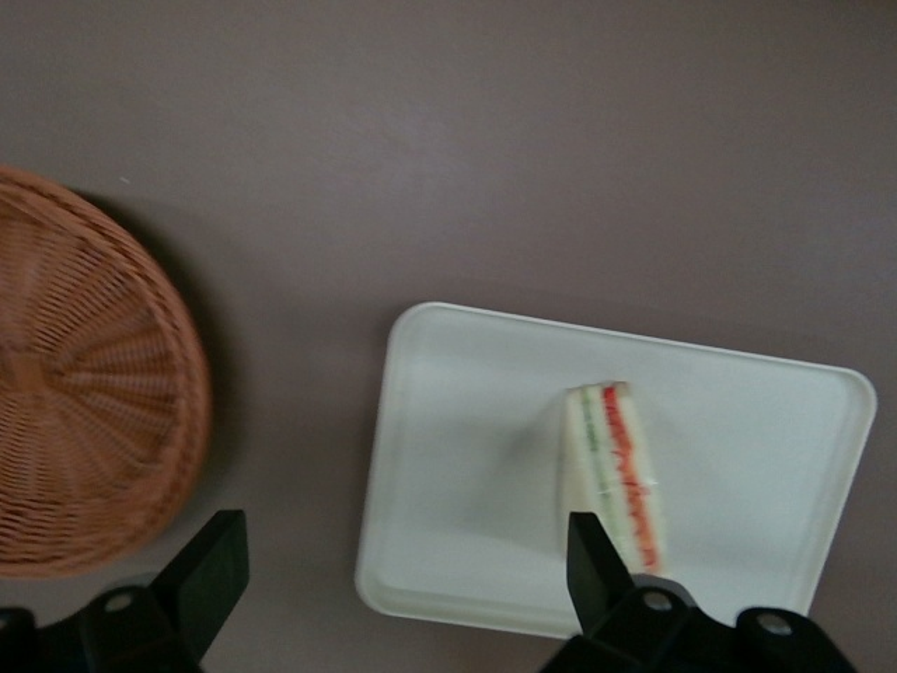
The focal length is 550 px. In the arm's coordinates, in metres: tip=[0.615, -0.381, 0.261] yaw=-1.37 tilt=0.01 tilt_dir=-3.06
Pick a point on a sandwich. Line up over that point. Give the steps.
Sandwich: at (615, 470)
Going straight down, the gripper lands at: (434, 354)
Offset right in the image ≈ 0.128 m
Offset up in the image ≈ -0.076 m
Image right, in the arm's axes = (cos(yaw), sin(yaw)) = (cos(-1.37), sin(-1.37)) = (0.199, -0.980)
Image up, in the arm's axes = (-sin(yaw), cos(yaw)) = (0.980, 0.199)
Move = offset right · image right + offset up · image up = 0.128 · (0.199, -0.980) + (-0.076) · (0.980, 0.199) = (-0.049, -0.141) m
New position = tip + move = (0.615, -0.381) + (-0.049, -0.141) = (0.566, -0.522) m
Distance to move = √((-0.049)² + (-0.141)²) = 0.149 m
Lined up before moving (within 0.02 m)? 0.149 ≥ 0.02, so no
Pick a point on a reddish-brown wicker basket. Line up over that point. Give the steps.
Reddish-brown wicker basket: at (84, 407)
Going straight down, the gripper lands at: (434, 354)
Offset right in the image ≈ -0.266 m
Offset up in the image ≈ -0.037 m
Image right, in the arm's axes = (cos(yaw), sin(yaw)) = (cos(-1.37), sin(-1.37)) = (0.199, -0.980)
Image up, in the arm's axes = (-sin(yaw), cos(yaw)) = (0.980, 0.199)
Move = offset right · image right + offset up · image up = -0.266 · (0.199, -0.980) + (-0.037) · (0.980, 0.199) = (-0.089, 0.253) m
New position = tip + move = (0.615, -0.381) + (-0.089, 0.253) = (0.526, -0.128) m
Distance to move = √((-0.089)² + 0.253²) = 0.268 m
Lined up before moving (within 0.02 m)? 0.268 ≥ 0.02, so no
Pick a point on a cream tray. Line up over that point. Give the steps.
Cream tray: at (463, 421)
Going straight down, the gripper lands at: (434, 354)
Offset right in the image ≈ 0.022 m
Offset up in the image ≈ -0.053 m
Image right, in the arm's axes = (cos(yaw), sin(yaw)) = (cos(-1.37), sin(-1.37)) = (0.199, -0.980)
Image up, in the arm's axes = (-sin(yaw), cos(yaw)) = (0.980, 0.199)
Move = offset right · image right + offset up · image up = 0.022 · (0.199, -0.980) + (-0.053) · (0.980, 0.199) = (-0.048, -0.032) m
New position = tip + move = (0.615, -0.381) + (-0.048, -0.032) = (0.567, -0.413) m
Distance to move = √((-0.048)² + (-0.032)²) = 0.058 m
Lined up before moving (within 0.02 m)? 0.058 ≥ 0.02, so no
